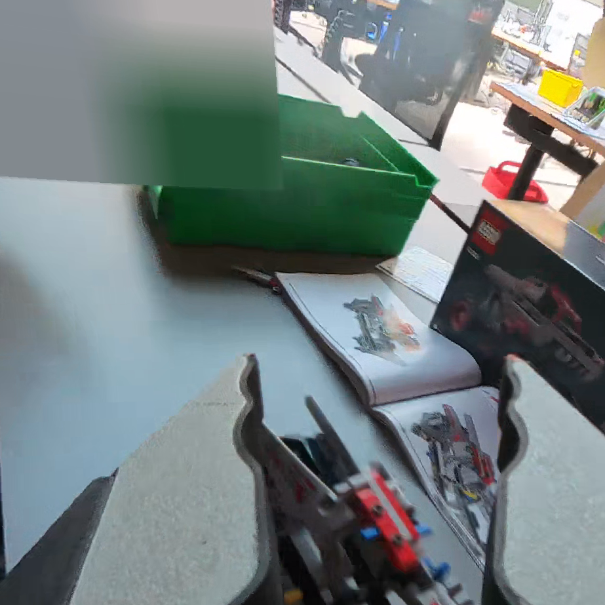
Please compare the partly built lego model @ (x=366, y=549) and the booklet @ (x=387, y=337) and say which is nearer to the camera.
partly built lego model
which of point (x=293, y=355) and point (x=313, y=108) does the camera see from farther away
point (x=313, y=108)
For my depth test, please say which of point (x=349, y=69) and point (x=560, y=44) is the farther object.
point (x=560, y=44)
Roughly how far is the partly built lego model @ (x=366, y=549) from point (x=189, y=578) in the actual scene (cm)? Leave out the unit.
16.8
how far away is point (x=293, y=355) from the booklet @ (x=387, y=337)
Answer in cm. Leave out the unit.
9.3
